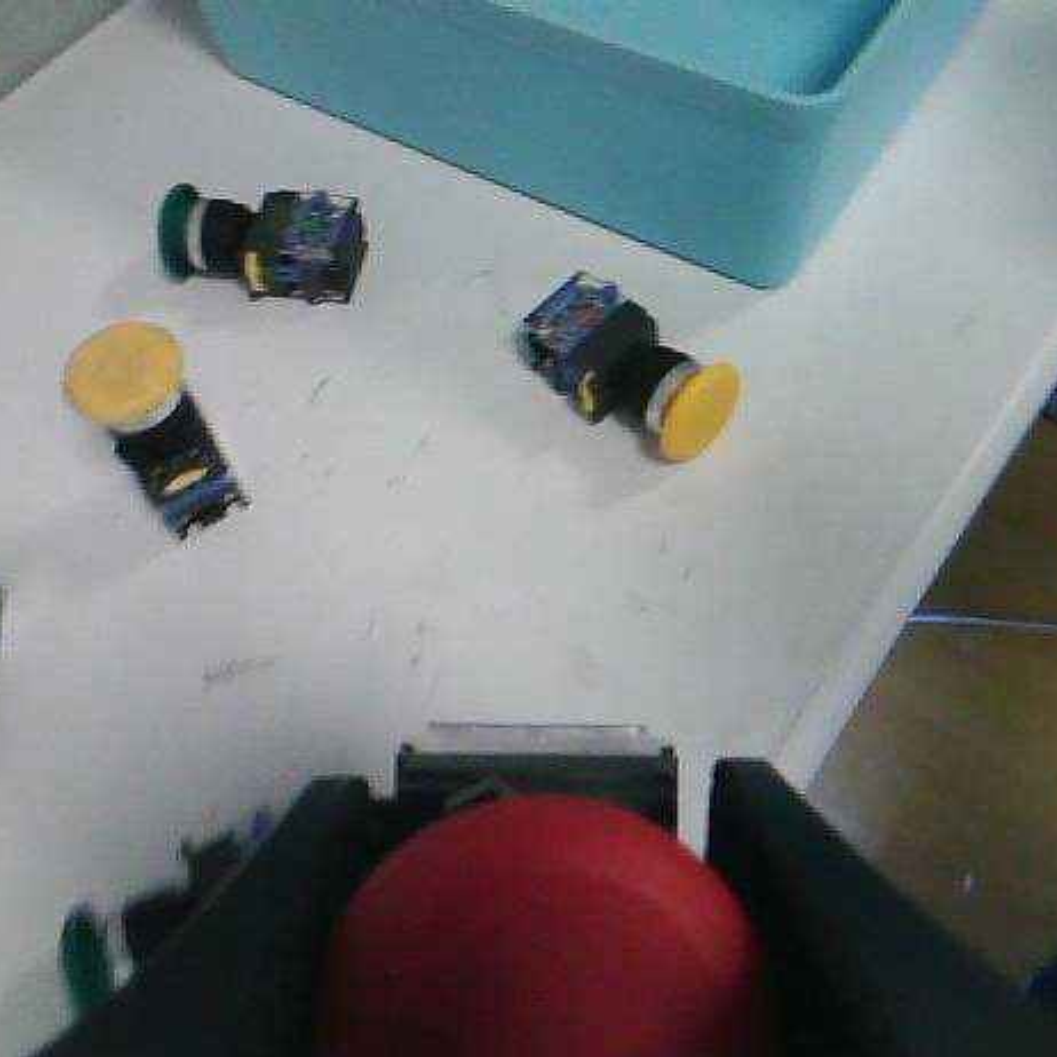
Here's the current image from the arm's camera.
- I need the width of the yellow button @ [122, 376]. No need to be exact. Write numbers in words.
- Thirty-five millimetres.
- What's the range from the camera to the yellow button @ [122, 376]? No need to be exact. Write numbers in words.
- Three hundred forty-eight millimetres.
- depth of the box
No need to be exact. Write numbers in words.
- Three hundred seventy-three millimetres.
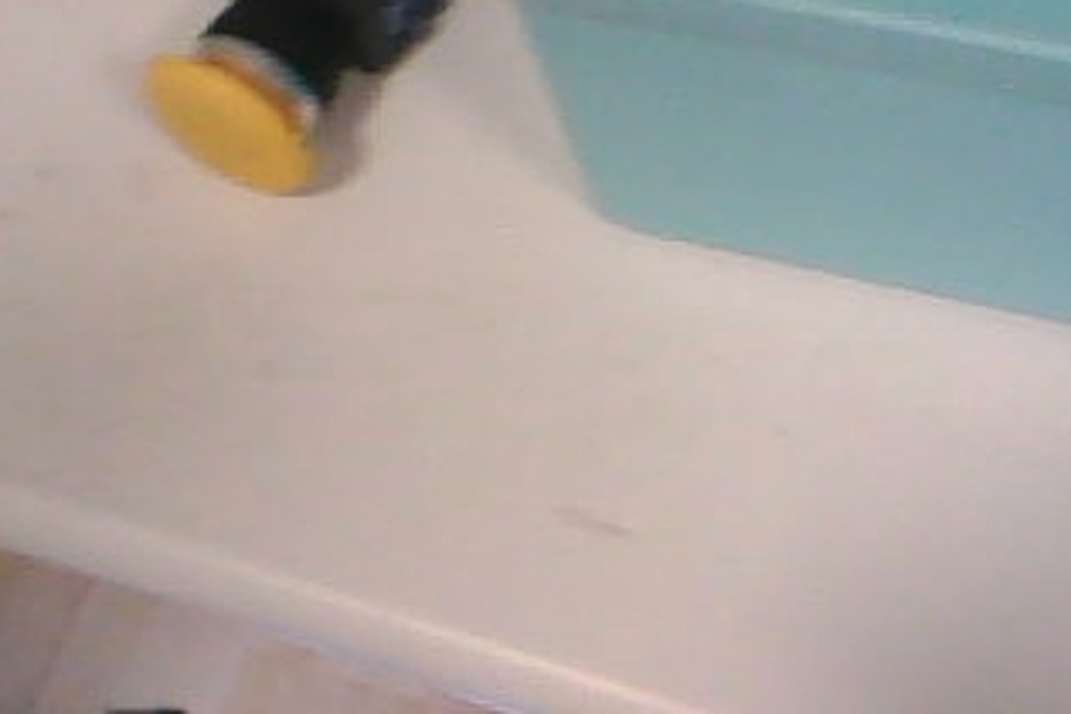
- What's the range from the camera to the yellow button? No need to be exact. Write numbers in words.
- Three hundred forty-seven millimetres.
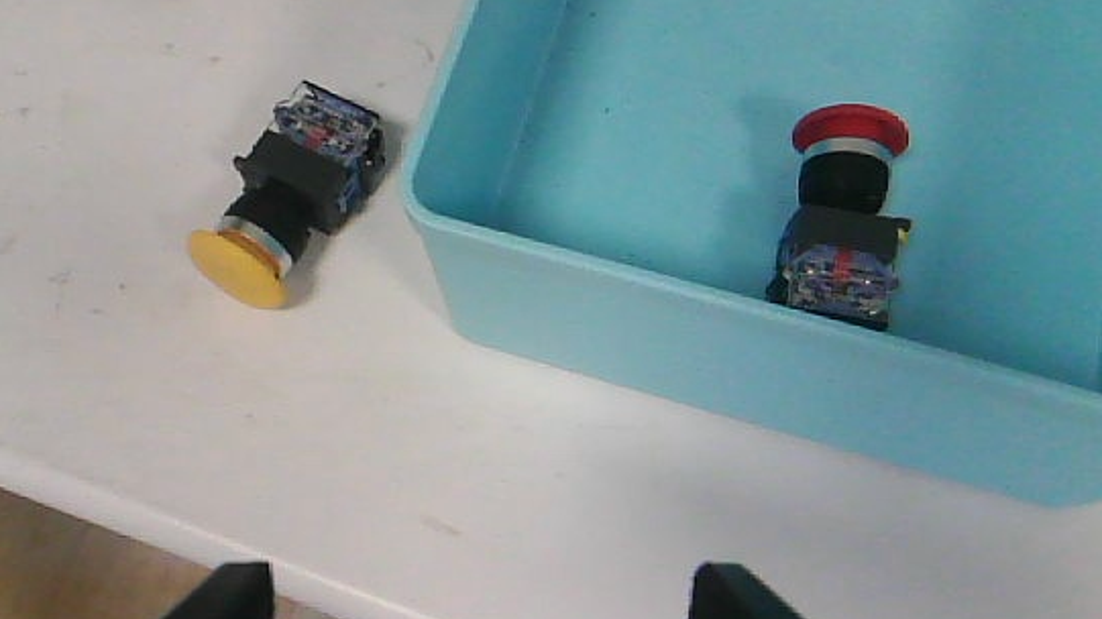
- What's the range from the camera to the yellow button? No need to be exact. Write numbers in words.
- Three hundred forty-one millimetres.
